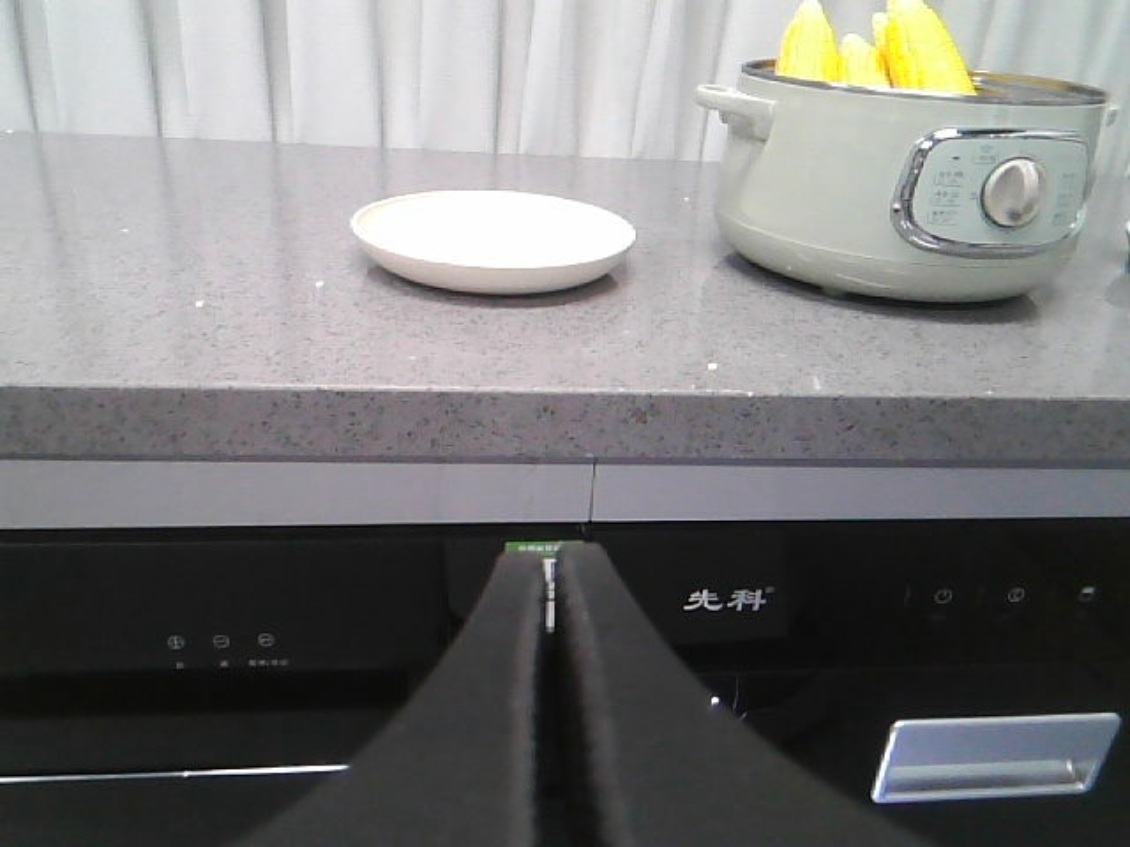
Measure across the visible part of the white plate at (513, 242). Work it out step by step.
Physical size ≈ 18.1 cm
Opposite edges: (362, 242), (632, 242)
Size in the image = 632 - 362 = 270 px
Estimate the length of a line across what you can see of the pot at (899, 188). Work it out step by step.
Physical size ≈ 12.3 cm
Opposite edges: (893, 297), (905, 91)
Size in the image = sqrt((905 - 893)^2 + (297 - 91)^2) = 206 px
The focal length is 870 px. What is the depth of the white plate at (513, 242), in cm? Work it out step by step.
Distance = focal length * physical size / size in the image = 870 * 18.1 / 270 = 58.3 cm
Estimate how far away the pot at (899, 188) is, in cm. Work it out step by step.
Distance = focal length * physical size / size in the image = 870 * 12.3 / 206 = 51.9 cm
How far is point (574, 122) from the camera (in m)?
1.01
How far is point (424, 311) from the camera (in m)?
0.53
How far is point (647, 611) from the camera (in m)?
0.52
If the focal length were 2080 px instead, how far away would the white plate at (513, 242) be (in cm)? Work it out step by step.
Distance = focal length * physical size / size in the image = 2080 * 18.1 / 270 = 139.4 cm
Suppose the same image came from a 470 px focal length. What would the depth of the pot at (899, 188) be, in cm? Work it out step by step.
Distance = focal length * physical size / size in the image = 470 * 12.3 / 206 = 28.1 cm
